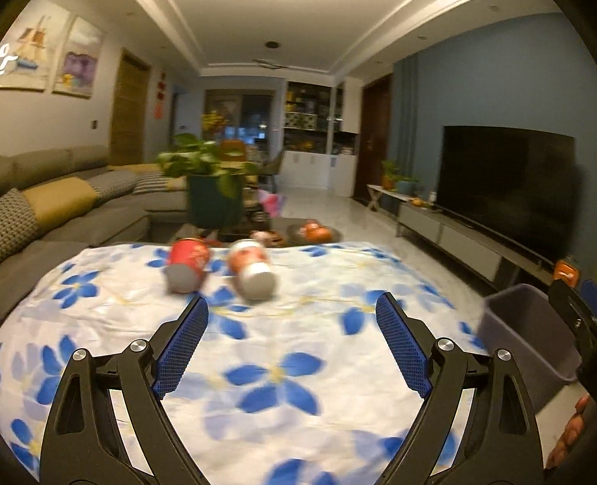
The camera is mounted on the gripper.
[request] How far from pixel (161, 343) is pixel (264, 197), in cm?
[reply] 224.4 cm
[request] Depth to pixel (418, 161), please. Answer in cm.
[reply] 254.1 cm
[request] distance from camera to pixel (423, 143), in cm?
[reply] 240.0 cm
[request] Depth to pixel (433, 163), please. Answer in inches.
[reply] 90.0 in
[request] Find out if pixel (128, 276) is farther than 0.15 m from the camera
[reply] yes
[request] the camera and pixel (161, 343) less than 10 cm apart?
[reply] yes
